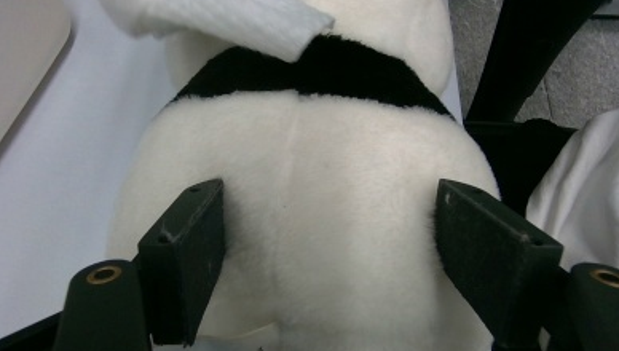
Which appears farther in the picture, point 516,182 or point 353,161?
point 516,182

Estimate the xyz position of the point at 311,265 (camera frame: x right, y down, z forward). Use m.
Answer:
(0.001, 0.025, 0.095)

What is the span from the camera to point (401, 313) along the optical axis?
9.3cm

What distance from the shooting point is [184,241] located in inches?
2.72

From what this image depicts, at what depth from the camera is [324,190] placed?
97 mm

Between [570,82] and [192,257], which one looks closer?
[192,257]

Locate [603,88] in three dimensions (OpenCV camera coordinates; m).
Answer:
(0.856, -0.253, 1.029)

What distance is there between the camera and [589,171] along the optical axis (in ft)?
0.913

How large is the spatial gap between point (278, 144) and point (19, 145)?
22.5 centimetres

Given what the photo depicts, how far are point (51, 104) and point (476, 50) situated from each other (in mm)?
1138

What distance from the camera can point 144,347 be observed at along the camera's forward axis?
1.87 inches

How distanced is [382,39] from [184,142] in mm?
88

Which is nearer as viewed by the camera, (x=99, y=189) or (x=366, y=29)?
(x=366, y=29)

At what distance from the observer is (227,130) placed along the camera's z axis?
10.9cm

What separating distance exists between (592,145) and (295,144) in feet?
0.967

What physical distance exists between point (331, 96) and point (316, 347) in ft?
0.245

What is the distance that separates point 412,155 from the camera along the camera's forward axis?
103mm

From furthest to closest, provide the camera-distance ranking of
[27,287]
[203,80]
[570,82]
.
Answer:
1. [570,82]
2. [27,287]
3. [203,80]

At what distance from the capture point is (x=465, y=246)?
0.085 meters

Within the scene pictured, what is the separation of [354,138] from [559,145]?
0.314 meters

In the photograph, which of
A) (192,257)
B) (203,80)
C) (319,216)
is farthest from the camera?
(203,80)

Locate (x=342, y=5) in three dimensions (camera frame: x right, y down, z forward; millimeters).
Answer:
(13, -68, 139)

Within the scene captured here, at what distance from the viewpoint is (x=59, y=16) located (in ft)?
0.790
